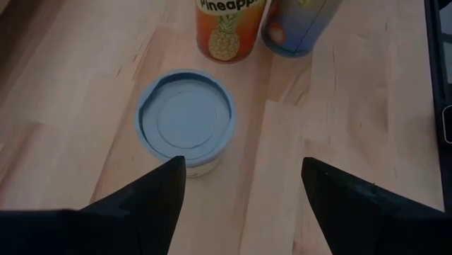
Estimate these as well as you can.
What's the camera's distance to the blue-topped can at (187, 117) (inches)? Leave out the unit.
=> 6.1
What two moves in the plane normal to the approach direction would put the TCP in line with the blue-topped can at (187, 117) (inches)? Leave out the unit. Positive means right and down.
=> [-1.5, -0.4]
